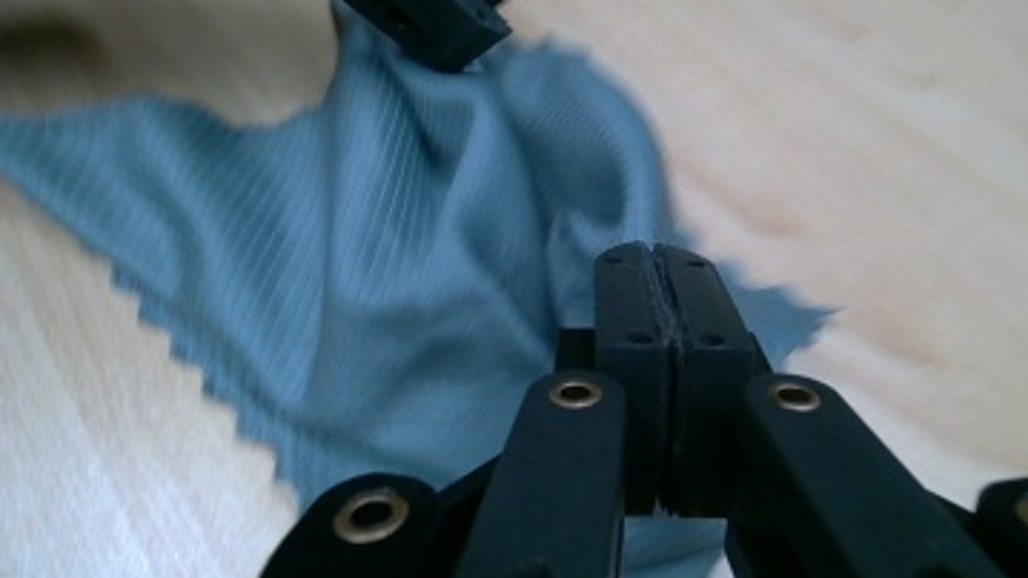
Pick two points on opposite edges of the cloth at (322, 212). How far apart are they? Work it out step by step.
True span ≈ 11.5 cm
Endpoints: (176, 350), (496, 51)
Apparent span = sqrt((496 - 176)^2 + (350 - 51)^2) = 438 px
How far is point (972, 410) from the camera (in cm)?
15.9
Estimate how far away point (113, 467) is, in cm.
12.9
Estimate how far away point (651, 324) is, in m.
0.087
